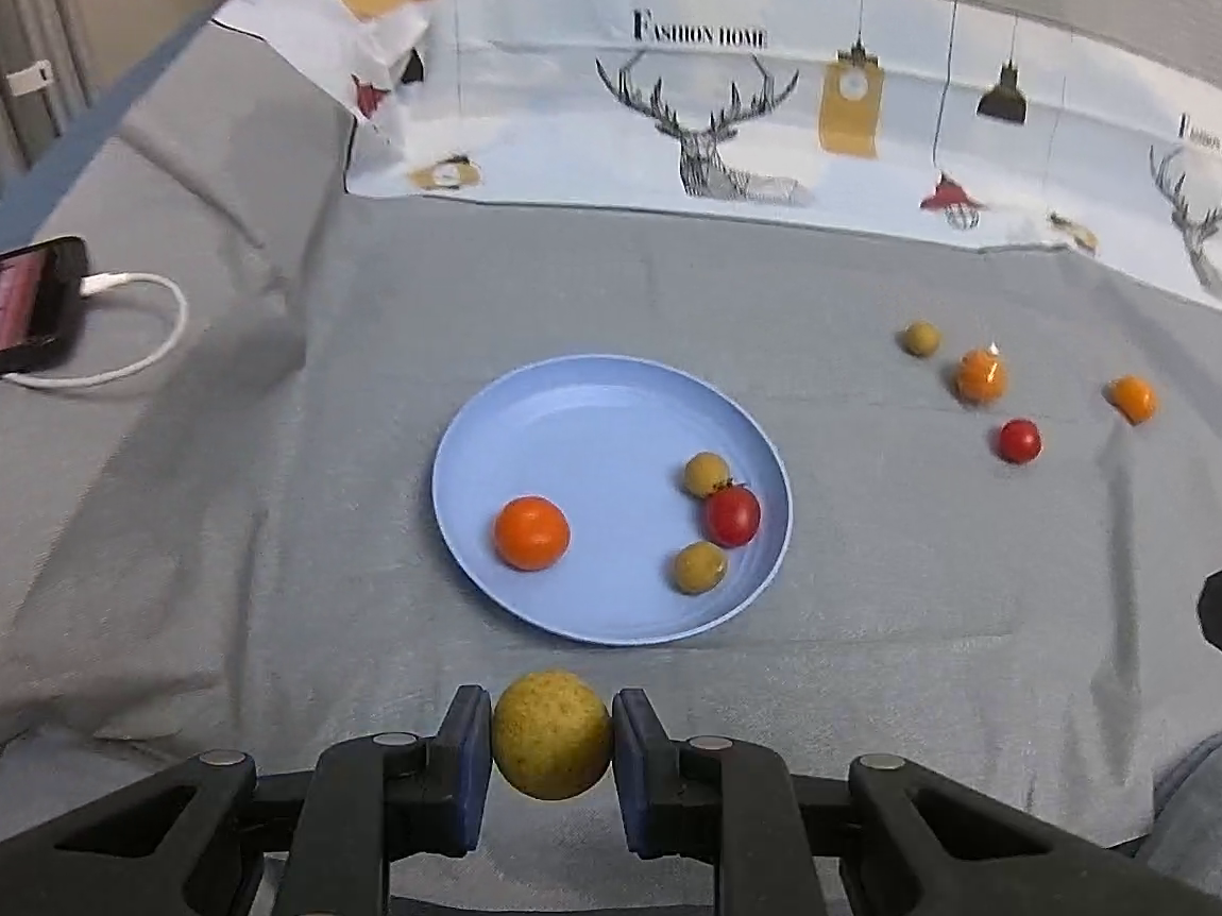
(1) Suppose the small orange seen at (x=533, y=536) got nudged directly away from the red tomato seen at (x=728, y=511). Would it move to the right or left in the image?
Solution: left
(2) If the red tomato seen at (x=728, y=511) slides left in the image, does the sideways gap between it and the small orange seen at (x=533, y=536) get smaller?
Solution: yes
